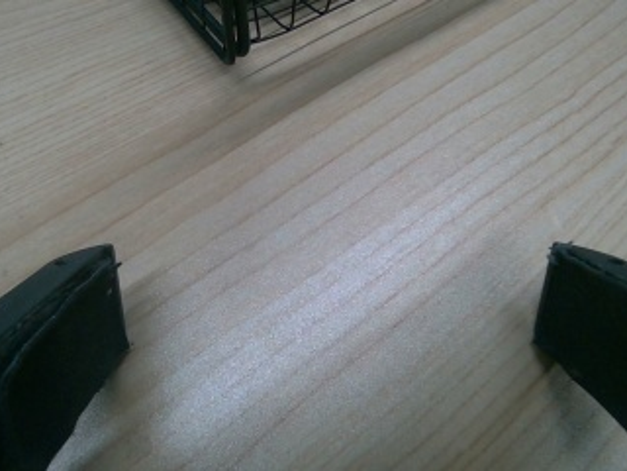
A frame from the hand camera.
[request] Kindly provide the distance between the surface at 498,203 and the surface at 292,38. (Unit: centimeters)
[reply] 8.3 cm
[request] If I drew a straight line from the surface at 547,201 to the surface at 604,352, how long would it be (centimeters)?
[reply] 5.2 cm
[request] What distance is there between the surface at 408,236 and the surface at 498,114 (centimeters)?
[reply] 5.1 cm
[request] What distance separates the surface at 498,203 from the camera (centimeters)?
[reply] 11.5 cm
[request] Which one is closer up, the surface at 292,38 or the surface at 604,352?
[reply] the surface at 604,352
